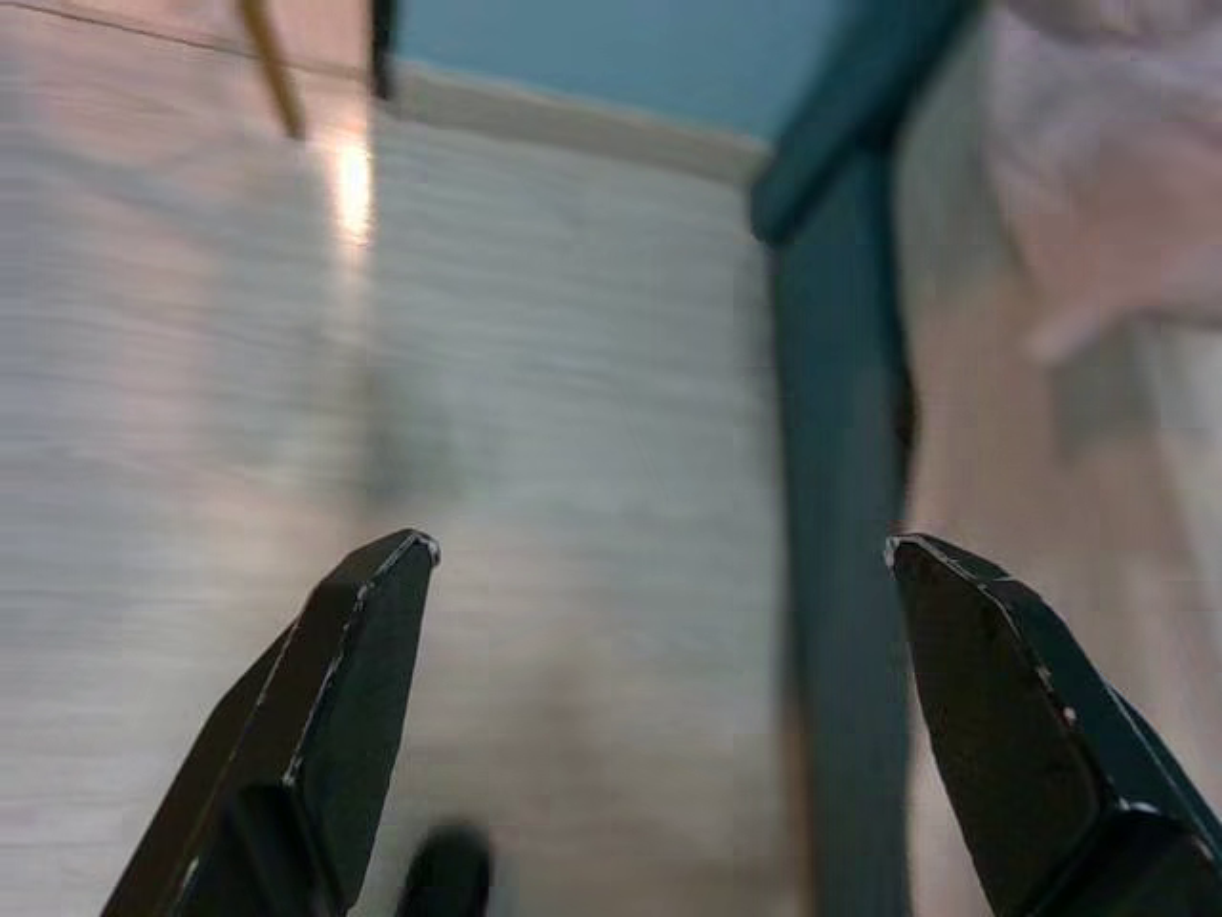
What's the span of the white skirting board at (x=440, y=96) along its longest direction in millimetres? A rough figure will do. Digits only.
412
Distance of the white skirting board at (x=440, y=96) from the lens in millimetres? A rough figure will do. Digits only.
841
